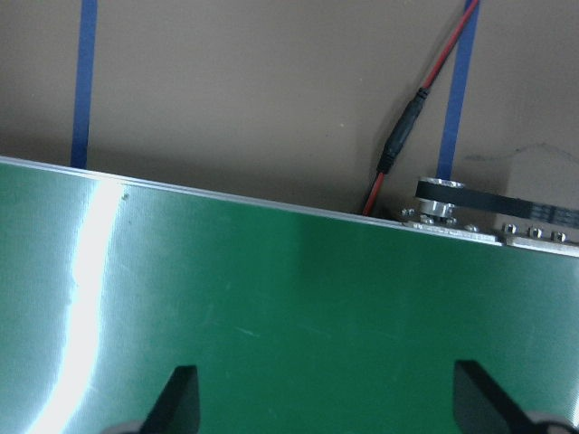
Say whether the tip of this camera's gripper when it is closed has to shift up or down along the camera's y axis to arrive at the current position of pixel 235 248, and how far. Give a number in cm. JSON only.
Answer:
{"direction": "up", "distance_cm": 4.2}

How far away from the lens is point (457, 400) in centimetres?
14.3

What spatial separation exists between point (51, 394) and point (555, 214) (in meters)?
0.297

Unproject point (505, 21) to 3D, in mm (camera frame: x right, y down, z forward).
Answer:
(138, -127, 273)

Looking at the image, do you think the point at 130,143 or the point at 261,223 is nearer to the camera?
the point at 261,223

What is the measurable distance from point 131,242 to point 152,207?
0.073 feet

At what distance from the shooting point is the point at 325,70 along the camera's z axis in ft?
0.896

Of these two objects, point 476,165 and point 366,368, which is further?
point 476,165

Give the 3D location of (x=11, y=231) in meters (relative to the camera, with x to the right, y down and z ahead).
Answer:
(-0.148, 0.009, 0.217)

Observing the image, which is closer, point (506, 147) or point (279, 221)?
point (279, 221)

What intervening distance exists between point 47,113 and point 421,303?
0.259 meters

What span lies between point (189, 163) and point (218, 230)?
79 mm

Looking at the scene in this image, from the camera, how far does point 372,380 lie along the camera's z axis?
0.766ft

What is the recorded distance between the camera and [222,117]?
27.5cm

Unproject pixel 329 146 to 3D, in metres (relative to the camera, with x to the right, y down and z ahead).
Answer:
(0.023, -0.045, 0.279)

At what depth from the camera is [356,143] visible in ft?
0.917

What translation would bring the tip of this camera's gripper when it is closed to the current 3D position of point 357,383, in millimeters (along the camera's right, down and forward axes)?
(24, 35, 74)

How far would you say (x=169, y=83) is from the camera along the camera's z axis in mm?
271

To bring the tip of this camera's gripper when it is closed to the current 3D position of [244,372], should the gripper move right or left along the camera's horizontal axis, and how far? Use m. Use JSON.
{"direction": "left", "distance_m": 0.039}

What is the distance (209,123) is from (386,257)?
144 mm

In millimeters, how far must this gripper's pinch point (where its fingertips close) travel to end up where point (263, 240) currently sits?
81

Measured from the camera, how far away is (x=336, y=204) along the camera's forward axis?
285 mm

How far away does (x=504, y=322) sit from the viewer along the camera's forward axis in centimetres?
23.0

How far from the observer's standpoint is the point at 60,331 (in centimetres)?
22.6

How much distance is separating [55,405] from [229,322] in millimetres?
109
